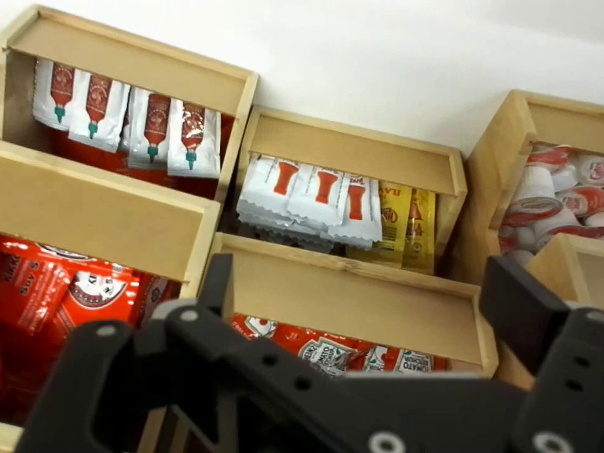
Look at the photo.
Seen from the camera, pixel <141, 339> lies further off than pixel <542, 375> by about 1 inch.
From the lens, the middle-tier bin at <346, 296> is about 10 inches away.
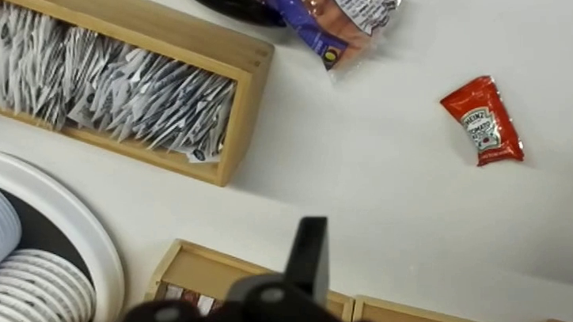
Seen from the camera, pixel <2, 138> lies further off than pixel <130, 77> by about 5 inches.
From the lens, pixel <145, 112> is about 16 inches away.
